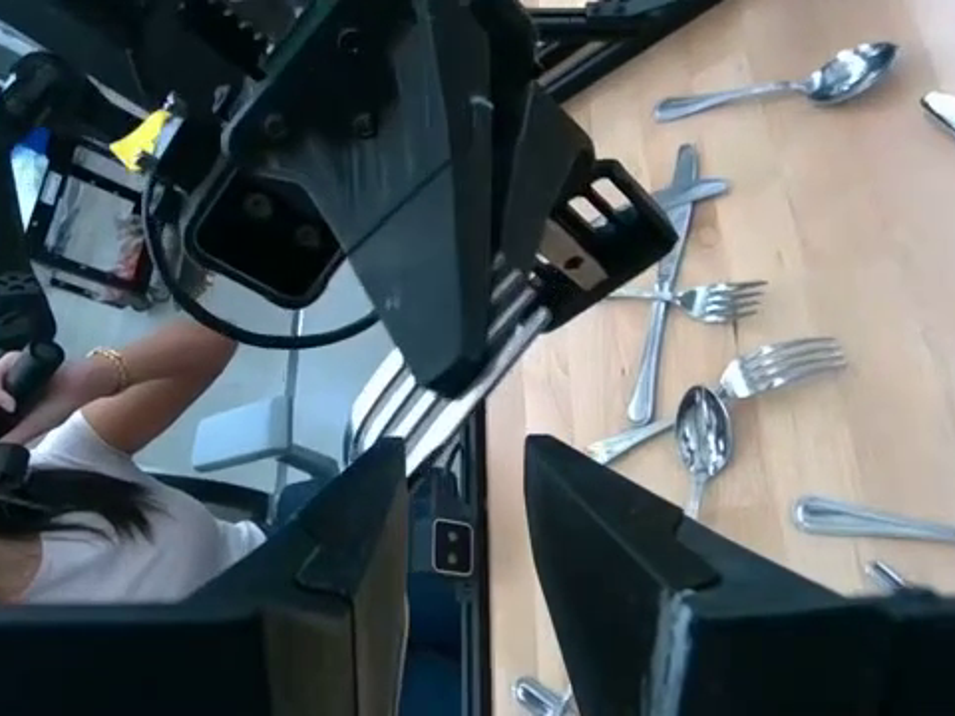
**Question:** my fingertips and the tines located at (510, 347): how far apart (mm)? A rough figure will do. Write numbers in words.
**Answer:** Twenty-one millimetres.

